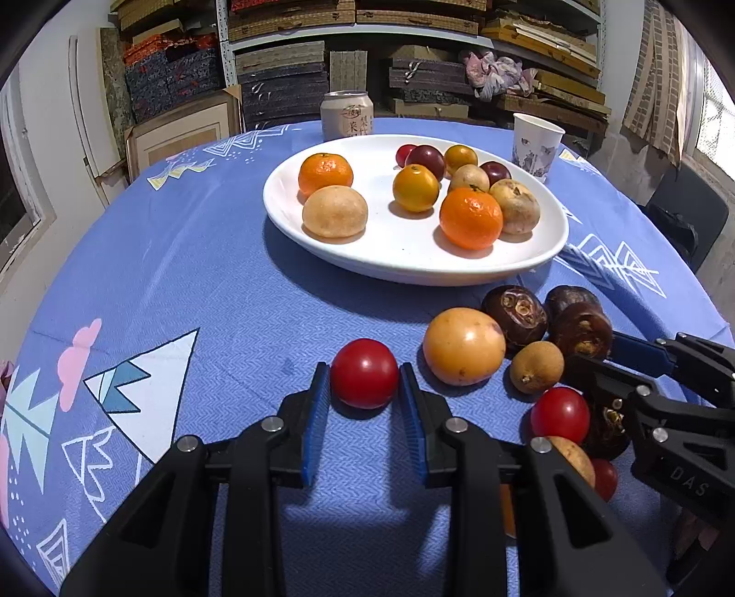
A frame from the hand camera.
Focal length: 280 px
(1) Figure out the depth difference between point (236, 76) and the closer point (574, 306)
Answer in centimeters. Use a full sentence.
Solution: The front-to-back separation from point (574, 306) back to point (236, 76) is 73.1 cm.
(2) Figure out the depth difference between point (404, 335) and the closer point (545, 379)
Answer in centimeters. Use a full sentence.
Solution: The front-to-back separation from point (545, 379) back to point (404, 335) is 4.2 cm.
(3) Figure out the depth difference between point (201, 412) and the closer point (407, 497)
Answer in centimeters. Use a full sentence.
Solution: The front-to-back separation from point (407, 497) back to point (201, 412) is 2.5 cm.
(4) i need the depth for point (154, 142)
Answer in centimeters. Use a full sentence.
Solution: The z-distance from the camera to point (154, 142) is 88.4 cm.
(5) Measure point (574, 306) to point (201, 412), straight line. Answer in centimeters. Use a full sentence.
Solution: The Euclidean distance from point (574, 306) to point (201, 412) measures 20.8 cm.
